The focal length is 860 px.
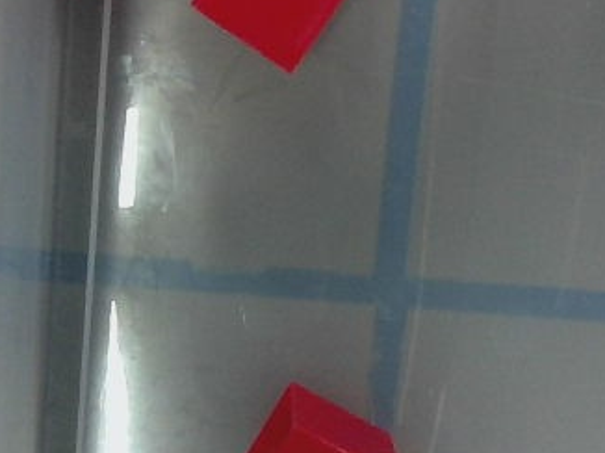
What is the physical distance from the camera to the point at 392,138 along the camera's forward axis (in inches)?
10.91

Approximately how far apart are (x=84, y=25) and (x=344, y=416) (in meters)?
0.153

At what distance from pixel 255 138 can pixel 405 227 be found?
0.058 meters

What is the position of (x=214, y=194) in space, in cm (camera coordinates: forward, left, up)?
(27.9, 2.9, 1.1)

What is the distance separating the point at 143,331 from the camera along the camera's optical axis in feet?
0.947

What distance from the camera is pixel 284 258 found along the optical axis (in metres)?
0.285

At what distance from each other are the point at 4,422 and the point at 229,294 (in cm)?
8.1

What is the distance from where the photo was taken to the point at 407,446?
0.303 metres

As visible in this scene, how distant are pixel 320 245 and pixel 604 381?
4.27 inches

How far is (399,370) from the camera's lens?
0.970 ft

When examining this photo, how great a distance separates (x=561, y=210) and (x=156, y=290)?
0.136 m

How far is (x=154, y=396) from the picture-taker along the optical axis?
0.966ft

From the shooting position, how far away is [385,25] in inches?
10.55

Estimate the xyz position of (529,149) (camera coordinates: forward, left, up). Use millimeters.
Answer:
(280, -73, 25)

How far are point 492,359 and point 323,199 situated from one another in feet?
0.263

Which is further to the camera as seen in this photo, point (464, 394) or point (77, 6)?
point (464, 394)

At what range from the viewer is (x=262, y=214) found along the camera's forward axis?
0.923 feet

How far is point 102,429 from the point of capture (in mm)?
297

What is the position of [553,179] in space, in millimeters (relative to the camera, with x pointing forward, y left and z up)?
(282, -82, 16)
